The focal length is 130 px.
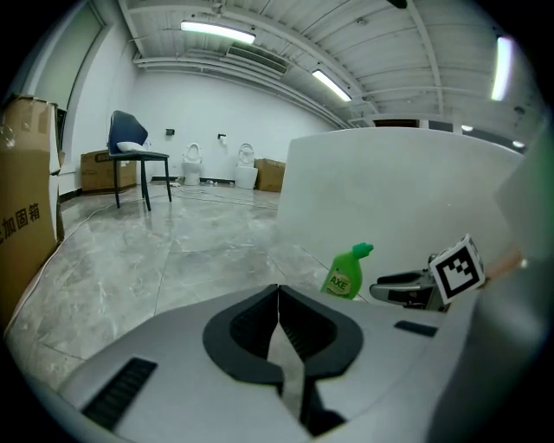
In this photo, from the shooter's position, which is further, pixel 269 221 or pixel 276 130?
pixel 276 130

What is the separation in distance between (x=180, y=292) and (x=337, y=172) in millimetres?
672

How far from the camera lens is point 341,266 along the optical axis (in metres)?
0.27

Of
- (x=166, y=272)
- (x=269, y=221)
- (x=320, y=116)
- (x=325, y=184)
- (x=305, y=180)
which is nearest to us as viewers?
(x=166, y=272)

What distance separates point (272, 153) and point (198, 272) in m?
3.53

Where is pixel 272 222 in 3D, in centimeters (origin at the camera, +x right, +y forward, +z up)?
(-3.4, 96.5, -1.4)

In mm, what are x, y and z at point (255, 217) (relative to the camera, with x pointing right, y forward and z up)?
(-166, 1023, 26)

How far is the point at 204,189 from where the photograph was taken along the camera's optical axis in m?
1.90

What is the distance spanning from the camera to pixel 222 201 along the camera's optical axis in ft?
4.40

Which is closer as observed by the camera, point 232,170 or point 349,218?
point 349,218

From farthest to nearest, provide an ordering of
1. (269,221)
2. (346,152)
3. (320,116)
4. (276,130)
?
(320,116), (276,130), (269,221), (346,152)

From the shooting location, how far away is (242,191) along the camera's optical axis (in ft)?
7.29

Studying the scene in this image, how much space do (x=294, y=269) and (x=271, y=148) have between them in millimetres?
3475

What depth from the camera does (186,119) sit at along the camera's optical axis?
6.838 feet

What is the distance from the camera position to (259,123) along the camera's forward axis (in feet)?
9.31

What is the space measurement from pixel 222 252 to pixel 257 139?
3308mm

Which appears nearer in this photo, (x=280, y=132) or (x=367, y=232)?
(x=367, y=232)

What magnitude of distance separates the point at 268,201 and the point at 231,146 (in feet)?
6.84

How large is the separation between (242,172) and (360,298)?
275.8cm

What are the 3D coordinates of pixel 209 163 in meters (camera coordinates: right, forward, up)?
(-1.572, 2.700, 1.347)

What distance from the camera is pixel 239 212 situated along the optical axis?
3.524 ft

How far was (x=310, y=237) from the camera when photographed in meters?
0.63

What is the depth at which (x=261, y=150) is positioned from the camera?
3.14 m
